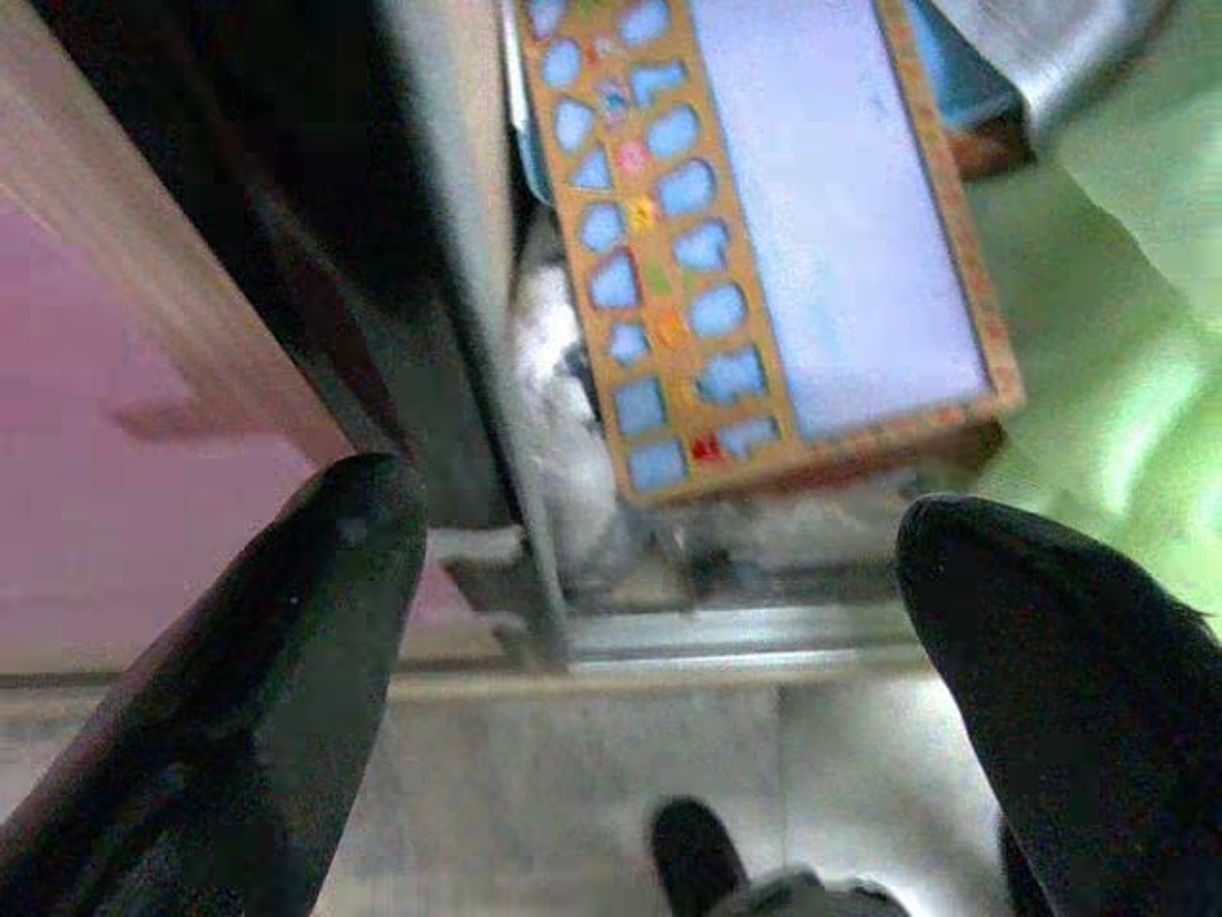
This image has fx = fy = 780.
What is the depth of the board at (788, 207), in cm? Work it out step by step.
Physical size ≈ 16.8 cm
Edge pixels: (570, 261), (954, 167)
Size in the image = sqrt((954 - 570)^2 + (261 - 167)^2) = 395 px
Distance = focal length * physical size / size in the image = 780 * 16.8 / 395 = 33.2 cm
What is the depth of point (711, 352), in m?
0.34
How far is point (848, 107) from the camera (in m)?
0.33
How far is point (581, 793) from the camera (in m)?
0.59
